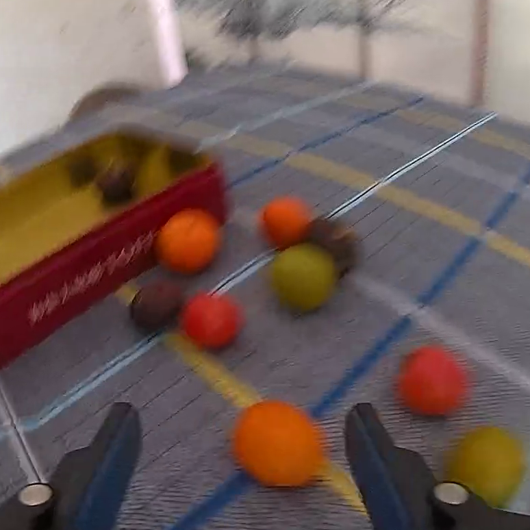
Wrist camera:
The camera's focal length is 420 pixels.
Operator: If this photo were converted to a disparity image with closer points shown lighter, which would be lighter, the dark fruit at <156, 305> or the orange fruit at <278, 441>?
Robot: the orange fruit
Operator: Pulling the dark fruit at <156, 305> to centre it in the picture: is the leading edge its right or left side?
Robot: right
Operator: To push the dark fruit at <156, 305> closer to the orange fruit at <278, 441>, which way in the camera image should the gripper shove it, left or right?
Robot: right
Operator: First claim: the dark fruit at <156, 305> is not nearer the camera than the orange fruit at <278, 441>. Second claim: the orange fruit at <278, 441> is not nearer the camera than the dark fruit at <156, 305>. Which is mistaken, the first claim or the second claim?
Robot: the second claim
